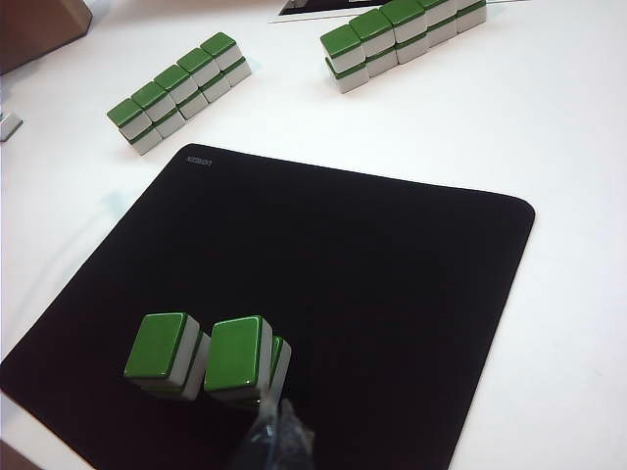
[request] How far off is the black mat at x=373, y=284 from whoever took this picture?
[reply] roughly 31 cm
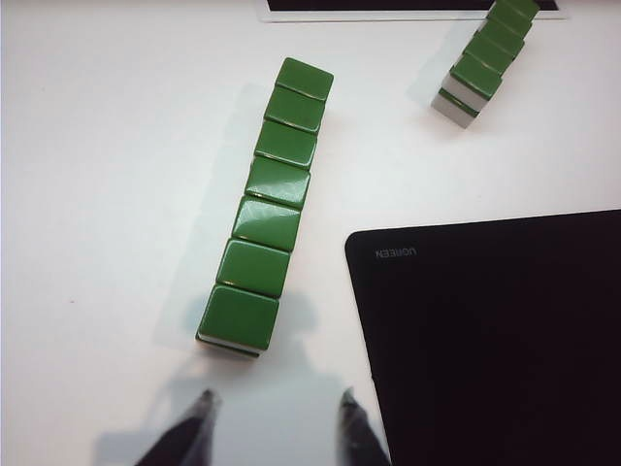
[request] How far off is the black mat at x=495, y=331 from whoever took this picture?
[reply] roughly 35 cm
